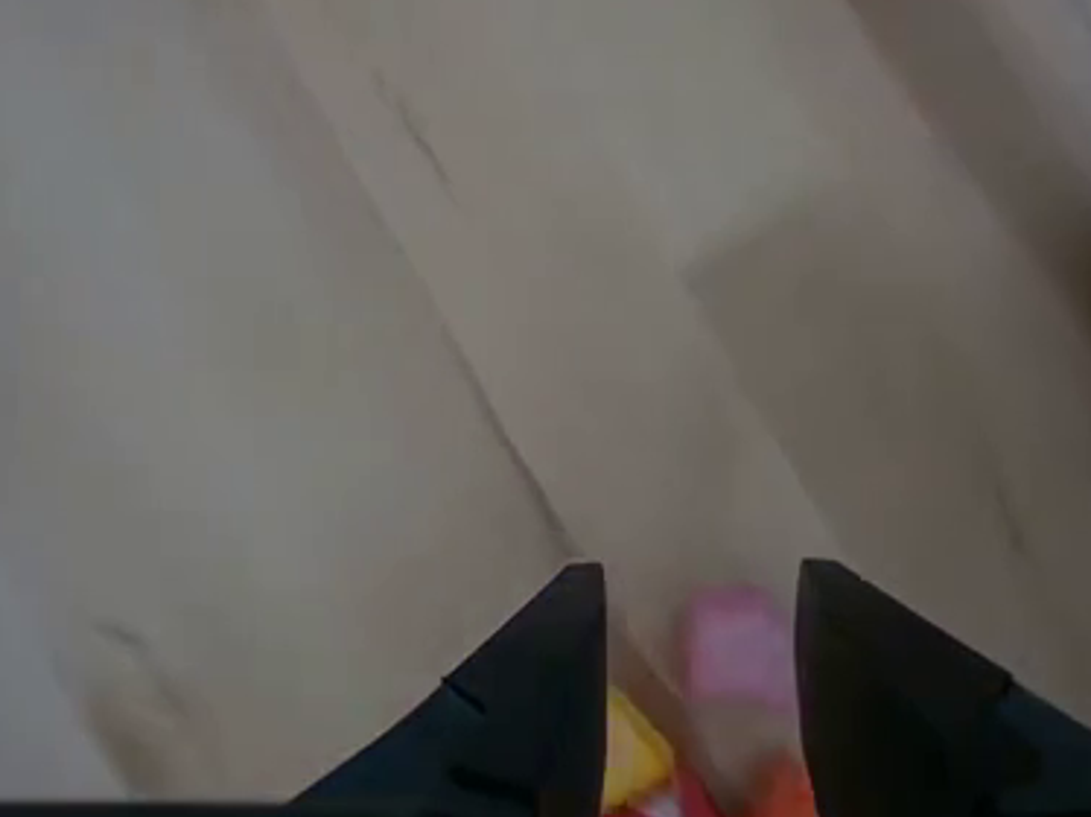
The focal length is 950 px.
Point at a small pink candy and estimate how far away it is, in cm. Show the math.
Position in the image: (739, 643)
Edges: (739, 587), (739, 698)
Size in pixels = 698 − 587 = 111 px
Actual size ≈ 2.1 cm
Depth = focal length × actual size ÷ size in pixels = 950 × 2.1 ÷ 111 = 18.0 cm
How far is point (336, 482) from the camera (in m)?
0.18
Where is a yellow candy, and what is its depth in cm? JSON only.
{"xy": [634, 745], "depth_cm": 16.8}
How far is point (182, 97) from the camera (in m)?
0.18
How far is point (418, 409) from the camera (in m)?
0.18
